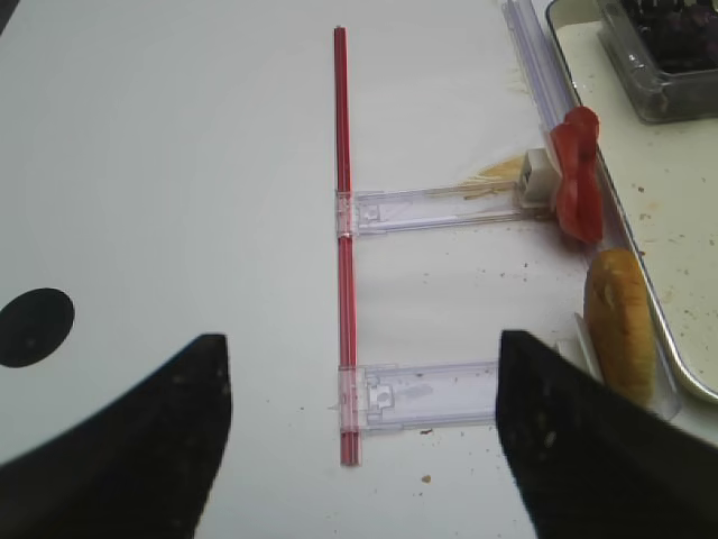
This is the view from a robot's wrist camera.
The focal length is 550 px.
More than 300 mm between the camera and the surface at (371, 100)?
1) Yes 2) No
1
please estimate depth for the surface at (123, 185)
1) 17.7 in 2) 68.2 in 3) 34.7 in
1
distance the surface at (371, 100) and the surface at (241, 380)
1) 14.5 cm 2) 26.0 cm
2
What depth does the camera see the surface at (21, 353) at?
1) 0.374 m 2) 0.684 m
1
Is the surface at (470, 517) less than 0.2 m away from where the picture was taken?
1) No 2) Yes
1
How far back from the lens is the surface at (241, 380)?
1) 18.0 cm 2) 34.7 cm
2
